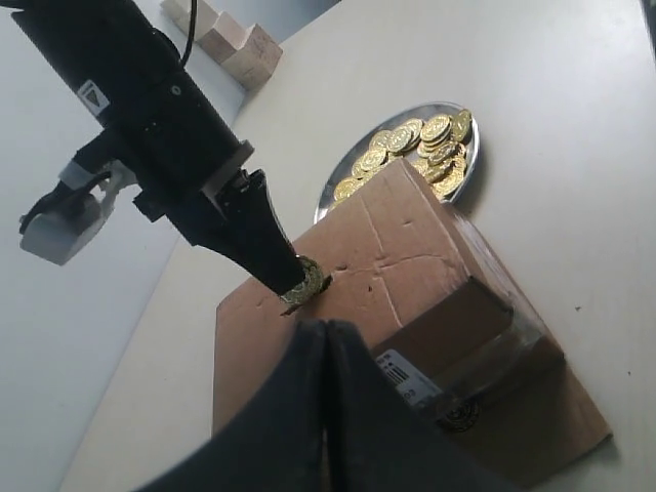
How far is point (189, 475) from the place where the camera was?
6.0 centimetres

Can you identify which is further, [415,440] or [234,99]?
[234,99]

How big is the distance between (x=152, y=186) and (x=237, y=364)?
0.131 m

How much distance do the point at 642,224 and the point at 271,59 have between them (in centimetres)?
81.4

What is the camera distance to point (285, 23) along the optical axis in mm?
1189

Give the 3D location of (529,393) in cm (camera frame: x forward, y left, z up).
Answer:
(29.5, -11.8, -9.9)

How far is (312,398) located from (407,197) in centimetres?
24.0

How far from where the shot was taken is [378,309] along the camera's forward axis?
27.3 cm

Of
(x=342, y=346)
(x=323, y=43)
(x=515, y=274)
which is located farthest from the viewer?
(x=323, y=43)

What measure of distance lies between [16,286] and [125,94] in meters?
0.491

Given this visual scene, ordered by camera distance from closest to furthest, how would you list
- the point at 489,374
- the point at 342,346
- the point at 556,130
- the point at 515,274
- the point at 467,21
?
the point at 342,346 → the point at 489,374 → the point at 515,274 → the point at 556,130 → the point at 467,21

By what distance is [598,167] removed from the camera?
1.180 ft

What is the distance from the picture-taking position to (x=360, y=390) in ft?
0.278

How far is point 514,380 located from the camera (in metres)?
0.291

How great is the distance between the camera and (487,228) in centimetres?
39.6

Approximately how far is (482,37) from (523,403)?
16.16 inches

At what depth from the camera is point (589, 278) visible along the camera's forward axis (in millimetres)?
317

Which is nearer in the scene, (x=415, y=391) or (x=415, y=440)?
(x=415, y=440)

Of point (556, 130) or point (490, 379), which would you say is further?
point (556, 130)

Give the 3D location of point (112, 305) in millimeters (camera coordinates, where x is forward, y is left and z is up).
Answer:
(719, 302, -117)

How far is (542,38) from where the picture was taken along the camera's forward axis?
486 millimetres

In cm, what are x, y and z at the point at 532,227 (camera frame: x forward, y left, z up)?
(36.8, -15.0, -0.3)

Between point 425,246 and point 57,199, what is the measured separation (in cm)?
20.3
